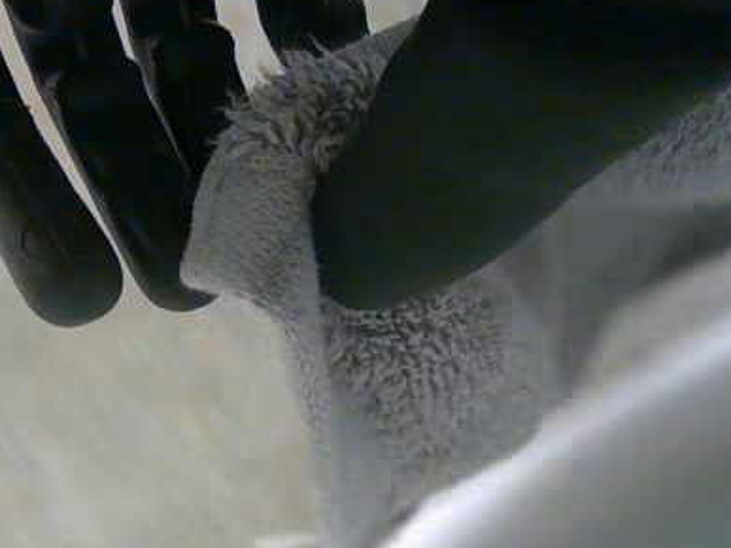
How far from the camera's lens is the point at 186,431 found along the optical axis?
555 mm

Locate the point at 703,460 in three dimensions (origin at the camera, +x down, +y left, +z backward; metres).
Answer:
(0.113, -0.202, -0.466)

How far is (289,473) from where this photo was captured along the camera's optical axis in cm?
57.6

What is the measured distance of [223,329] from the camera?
0.562m

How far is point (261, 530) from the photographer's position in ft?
1.869

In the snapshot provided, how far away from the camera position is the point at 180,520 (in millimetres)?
555

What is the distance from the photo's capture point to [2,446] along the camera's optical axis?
0.523m

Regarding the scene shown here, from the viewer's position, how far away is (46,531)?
0.530 m

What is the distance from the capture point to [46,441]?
53.0 cm

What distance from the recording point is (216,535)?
56.1cm
